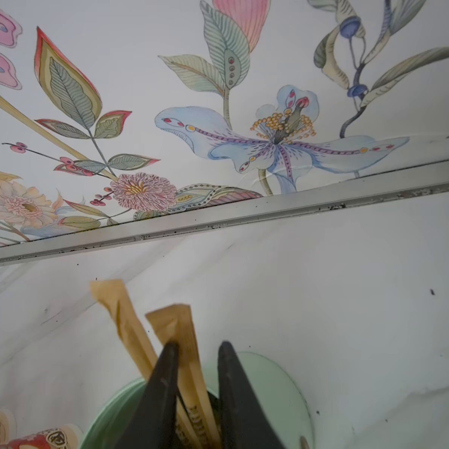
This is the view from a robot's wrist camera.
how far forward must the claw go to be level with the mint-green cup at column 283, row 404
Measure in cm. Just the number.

6.7

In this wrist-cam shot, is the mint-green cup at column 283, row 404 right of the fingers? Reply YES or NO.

YES

